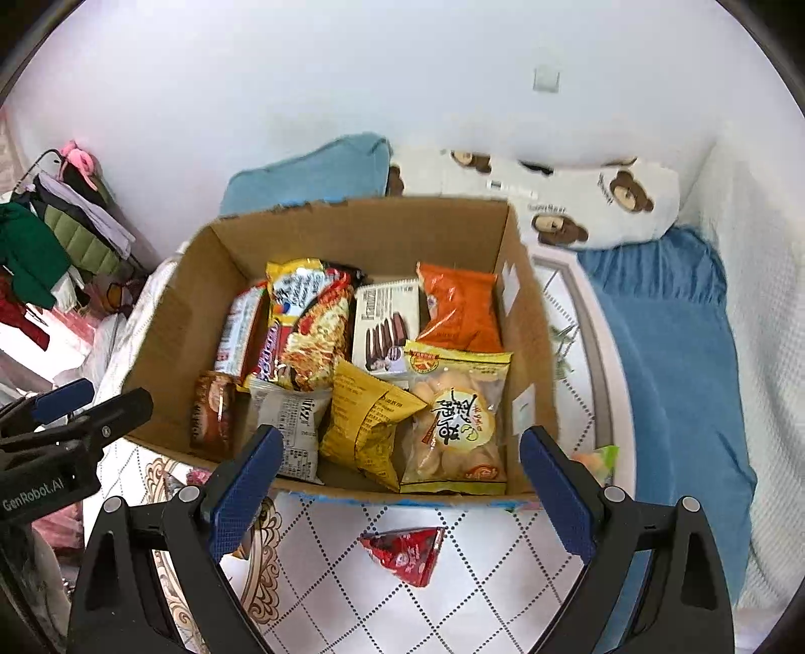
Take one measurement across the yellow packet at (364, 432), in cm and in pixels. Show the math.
Real size ≈ 6.8 cm
Edges: (348, 467), (388, 383)
Size in the image = √((388 - 348)² + (467 - 383)²) = 93 px
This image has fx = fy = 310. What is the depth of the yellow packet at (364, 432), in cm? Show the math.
Distance from the camera = focal length · real size / size in the image = 310 · 6.8 / 93 = 22.7 cm
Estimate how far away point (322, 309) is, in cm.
27.1
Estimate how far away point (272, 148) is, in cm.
84.4
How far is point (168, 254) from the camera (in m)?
1.33
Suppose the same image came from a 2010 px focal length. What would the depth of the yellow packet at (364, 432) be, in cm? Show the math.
Distance from the camera = focal length · real size / size in the image = 2010 · 6.8 / 93 = 147.0 cm
